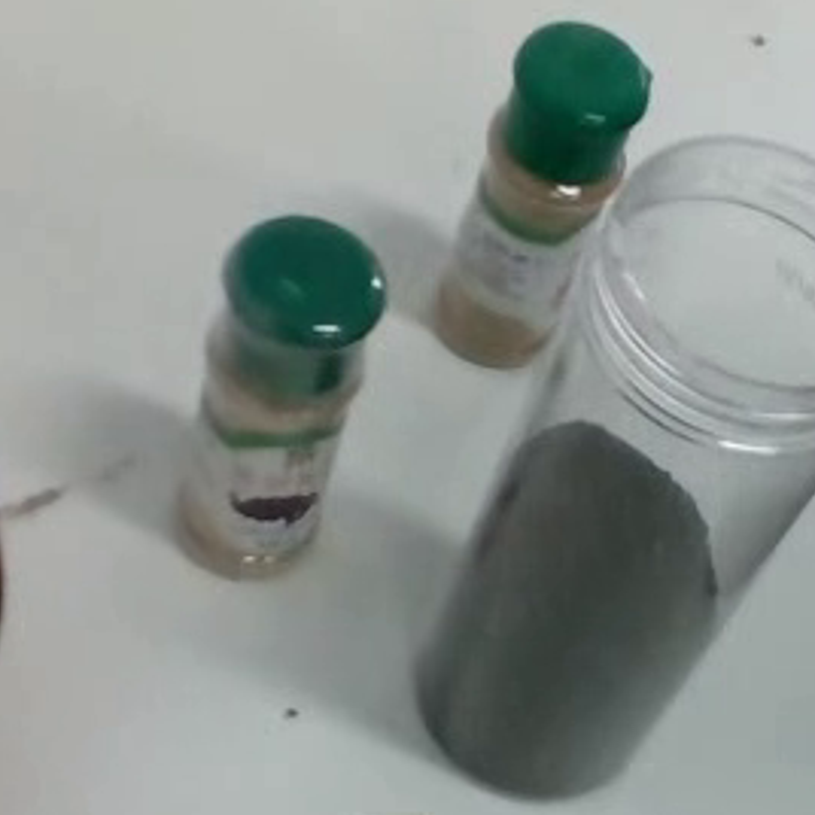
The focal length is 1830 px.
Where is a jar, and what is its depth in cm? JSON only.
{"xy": [746, 302], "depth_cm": 34.4}
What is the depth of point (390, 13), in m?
0.601
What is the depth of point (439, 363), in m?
0.540
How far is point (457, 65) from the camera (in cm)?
59.7
